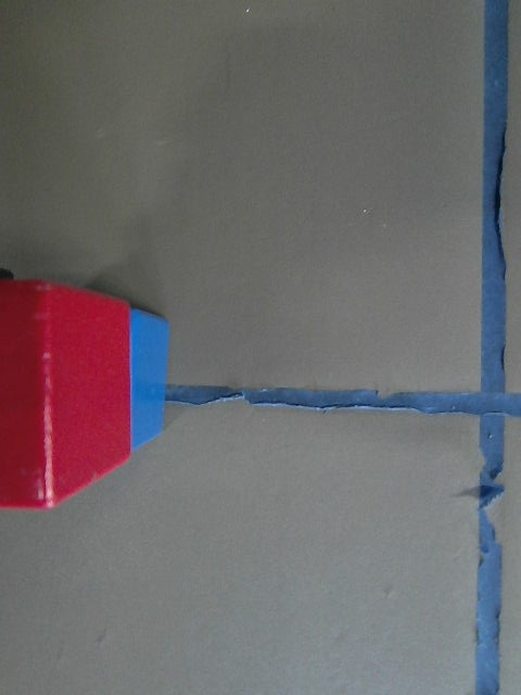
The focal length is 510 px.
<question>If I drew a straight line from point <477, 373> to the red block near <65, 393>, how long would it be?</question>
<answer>0.164 metres</answer>
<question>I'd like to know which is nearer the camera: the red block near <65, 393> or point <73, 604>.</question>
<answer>The red block near <65, 393></answer>
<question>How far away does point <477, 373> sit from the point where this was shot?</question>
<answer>0.212 metres</answer>
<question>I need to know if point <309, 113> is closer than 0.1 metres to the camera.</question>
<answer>No</answer>
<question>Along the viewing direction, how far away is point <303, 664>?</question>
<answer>0.216 metres</answer>
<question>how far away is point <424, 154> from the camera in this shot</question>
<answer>0.214 metres</answer>
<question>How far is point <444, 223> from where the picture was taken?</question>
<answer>0.213 metres</answer>
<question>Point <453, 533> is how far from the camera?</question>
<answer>0.212 metres</answer>
